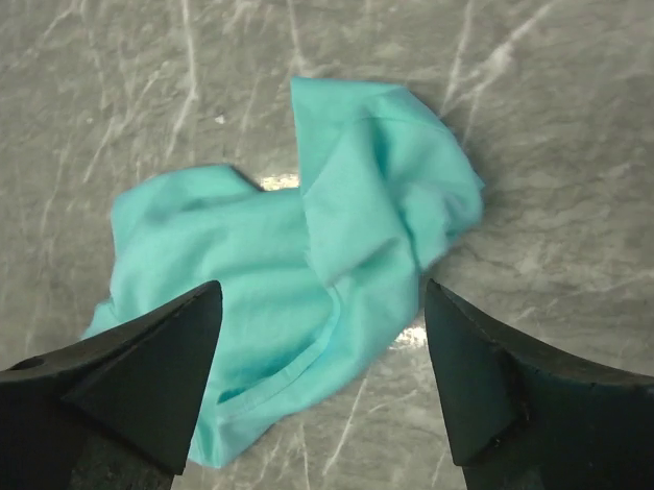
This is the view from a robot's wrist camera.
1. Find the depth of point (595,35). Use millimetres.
around 243 millimetres
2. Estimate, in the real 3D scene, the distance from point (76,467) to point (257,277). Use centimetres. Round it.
around 25 centimetres
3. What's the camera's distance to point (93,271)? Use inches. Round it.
around 18 inches
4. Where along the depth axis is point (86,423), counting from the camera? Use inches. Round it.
around 3 inches
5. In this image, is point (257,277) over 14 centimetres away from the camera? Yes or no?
yes
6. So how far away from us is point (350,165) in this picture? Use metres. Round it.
around 0.25 metres
